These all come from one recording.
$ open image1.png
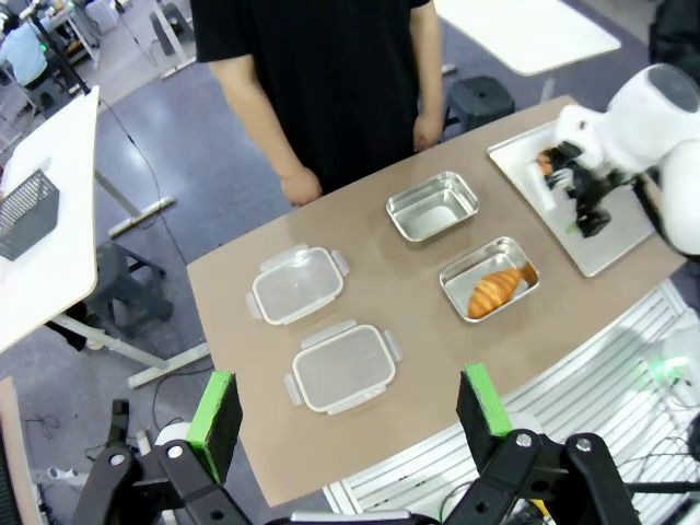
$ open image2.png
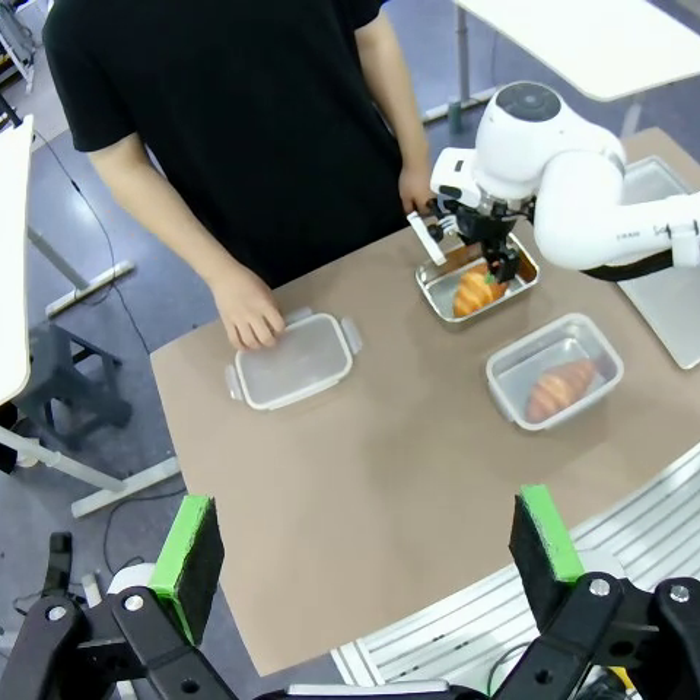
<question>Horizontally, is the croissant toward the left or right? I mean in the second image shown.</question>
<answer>Right.</answer>
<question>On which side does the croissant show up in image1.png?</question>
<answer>Right.</answer>
